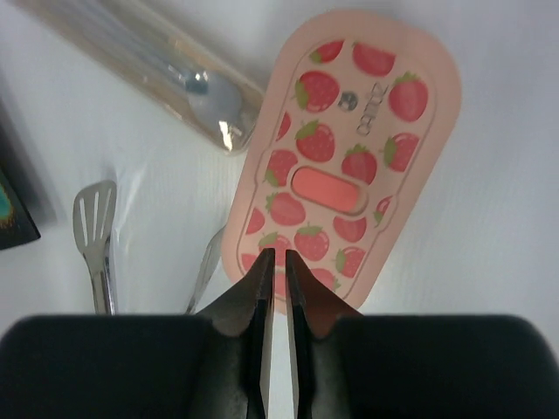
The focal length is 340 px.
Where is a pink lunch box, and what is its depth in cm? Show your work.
Pixel: (345, 157)
Opposite edges: (252, 134), (417, 194)
Size in pixels = √((417 - 252)² + (194 - 134)²) = 176 px
Real size ≈ 10.0 cm
Depth = focal length × real size / size in pixels = 340 × 10.0 / 176 = 19.3 cm
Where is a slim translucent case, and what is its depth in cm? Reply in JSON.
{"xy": [149, 61], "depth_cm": 23.7}
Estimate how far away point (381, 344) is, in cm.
3.3
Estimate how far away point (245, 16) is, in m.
0.23
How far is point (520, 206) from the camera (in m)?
0.23
